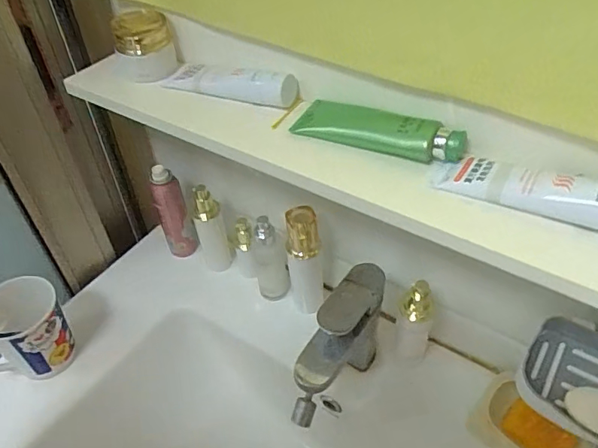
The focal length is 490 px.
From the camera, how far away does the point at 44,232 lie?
26.58 inches

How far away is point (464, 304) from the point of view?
597 mm

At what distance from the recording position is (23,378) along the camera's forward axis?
2.045 ft

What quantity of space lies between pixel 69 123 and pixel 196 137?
10.72 inches

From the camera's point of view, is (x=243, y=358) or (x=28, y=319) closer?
(x=28, y=319)

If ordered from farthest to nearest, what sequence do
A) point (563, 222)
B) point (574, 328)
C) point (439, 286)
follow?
point (439, 286) > point (574, 328) > point (563, 222)

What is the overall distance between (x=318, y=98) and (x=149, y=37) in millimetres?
203

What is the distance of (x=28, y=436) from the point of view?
0.609 m

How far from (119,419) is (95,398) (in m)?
0.043

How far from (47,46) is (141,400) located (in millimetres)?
473

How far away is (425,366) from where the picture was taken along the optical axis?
0.622m

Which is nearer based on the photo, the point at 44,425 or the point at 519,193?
the point at 519,193

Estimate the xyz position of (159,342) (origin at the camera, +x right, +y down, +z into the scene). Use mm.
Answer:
(-199, 169, 690)

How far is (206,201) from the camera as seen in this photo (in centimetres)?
67.1

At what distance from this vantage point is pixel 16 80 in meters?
0.540

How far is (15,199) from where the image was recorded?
617 mm

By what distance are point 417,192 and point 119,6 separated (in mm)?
418

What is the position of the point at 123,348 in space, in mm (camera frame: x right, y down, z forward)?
(-247, 176, 681)

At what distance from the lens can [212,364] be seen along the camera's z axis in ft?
2.244

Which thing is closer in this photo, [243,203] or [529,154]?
[529,154]

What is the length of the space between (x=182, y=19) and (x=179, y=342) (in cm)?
42.9

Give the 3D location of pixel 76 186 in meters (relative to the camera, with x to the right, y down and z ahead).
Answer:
(-0.319, -0.053, 0.691)

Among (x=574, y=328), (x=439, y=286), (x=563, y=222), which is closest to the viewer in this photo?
(x=563, y=222)
